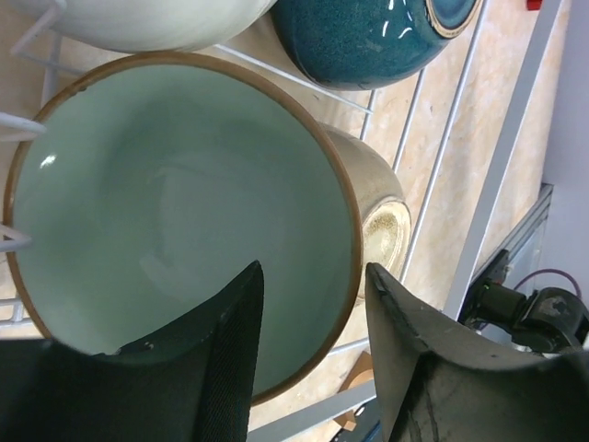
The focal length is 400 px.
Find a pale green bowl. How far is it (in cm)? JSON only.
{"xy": [167, 203], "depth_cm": 16.3}
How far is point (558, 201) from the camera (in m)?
0.791
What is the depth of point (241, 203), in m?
0.161
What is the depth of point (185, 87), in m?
0.128
